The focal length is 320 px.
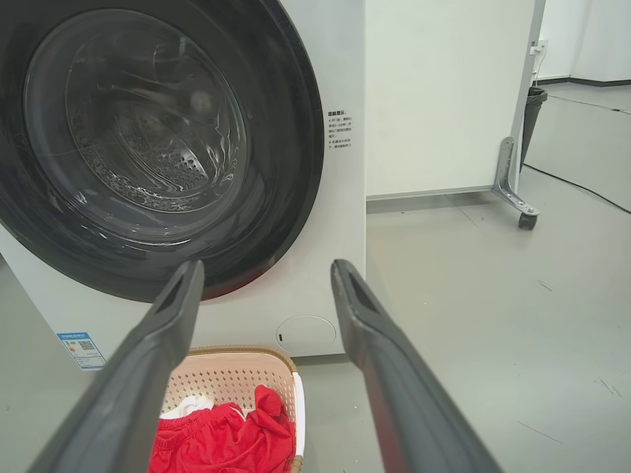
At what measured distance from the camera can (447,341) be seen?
67.3cm

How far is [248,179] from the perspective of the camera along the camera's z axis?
451mm

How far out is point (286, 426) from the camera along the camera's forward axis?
472 mm

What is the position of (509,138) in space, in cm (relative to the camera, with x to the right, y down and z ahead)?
(60.8, -30.6, 110.8)

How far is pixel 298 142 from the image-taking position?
41.4 cm

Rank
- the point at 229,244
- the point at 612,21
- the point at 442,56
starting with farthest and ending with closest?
the point at 612,21, the point at 442,56, the point at 229,244

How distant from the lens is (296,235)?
46.5 cm

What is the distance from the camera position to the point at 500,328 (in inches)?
27.34

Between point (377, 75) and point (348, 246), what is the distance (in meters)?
0.698

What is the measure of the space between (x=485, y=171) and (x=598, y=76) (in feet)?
6.839

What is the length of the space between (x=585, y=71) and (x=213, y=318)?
307.3cm

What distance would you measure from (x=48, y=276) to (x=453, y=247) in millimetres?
985

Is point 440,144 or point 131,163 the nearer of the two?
point 131,163

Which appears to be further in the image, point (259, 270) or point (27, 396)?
point (27, 396)

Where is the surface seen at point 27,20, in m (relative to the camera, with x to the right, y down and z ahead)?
(-0.320, -0.245, 0.333)

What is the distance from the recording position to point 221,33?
14.14 inches

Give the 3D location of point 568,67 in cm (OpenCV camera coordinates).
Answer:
(175.9, -117.9, 247.2)

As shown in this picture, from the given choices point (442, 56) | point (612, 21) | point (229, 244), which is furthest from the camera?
point (612, 21)

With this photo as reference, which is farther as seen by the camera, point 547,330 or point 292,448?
point 547,330

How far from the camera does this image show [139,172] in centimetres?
48.6

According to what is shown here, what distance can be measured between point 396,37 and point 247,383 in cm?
96.7

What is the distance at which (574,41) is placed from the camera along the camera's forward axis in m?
2.392

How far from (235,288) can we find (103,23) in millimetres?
371
